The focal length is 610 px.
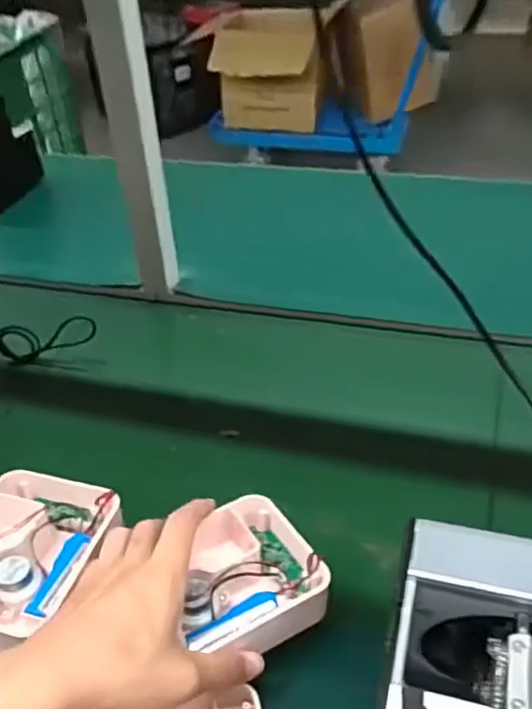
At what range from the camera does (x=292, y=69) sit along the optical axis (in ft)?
9.069

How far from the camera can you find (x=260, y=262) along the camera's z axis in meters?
1.023

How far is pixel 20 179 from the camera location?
3.689 ft

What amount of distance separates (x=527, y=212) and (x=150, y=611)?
842 mm

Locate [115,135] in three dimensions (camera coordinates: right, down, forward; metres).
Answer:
(-0.169, -0.232, 0.745)

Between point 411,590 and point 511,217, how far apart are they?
2.551 ft

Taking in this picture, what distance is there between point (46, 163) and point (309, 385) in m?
0.800

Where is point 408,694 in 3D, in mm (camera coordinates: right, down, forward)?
(64, 149, 244)

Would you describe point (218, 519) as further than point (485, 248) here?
No

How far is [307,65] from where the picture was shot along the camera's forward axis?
2.749 meters

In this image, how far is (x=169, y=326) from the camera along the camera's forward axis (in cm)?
78.0

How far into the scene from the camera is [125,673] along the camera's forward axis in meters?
0.281

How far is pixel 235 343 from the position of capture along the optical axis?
0.750 metres

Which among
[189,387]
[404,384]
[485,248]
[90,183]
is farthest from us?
[90,183]

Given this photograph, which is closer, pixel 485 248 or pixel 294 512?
pixel 294 512

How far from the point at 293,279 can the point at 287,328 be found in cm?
31.1

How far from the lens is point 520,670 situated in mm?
267

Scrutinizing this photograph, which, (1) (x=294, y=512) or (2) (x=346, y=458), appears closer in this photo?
(1) (x=294, y=512)

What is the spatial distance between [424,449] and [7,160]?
835mm

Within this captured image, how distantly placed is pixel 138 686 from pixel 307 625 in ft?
0.429

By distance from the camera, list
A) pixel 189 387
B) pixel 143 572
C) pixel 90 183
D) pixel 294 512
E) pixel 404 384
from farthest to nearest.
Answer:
pixel 90 183, pixel 189 387, pixel 404 384, pixel 294 512, pixel 143 572

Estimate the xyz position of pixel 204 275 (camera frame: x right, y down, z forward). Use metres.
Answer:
(-0.097, -0.112, 1.007)

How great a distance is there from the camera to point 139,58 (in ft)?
2.274
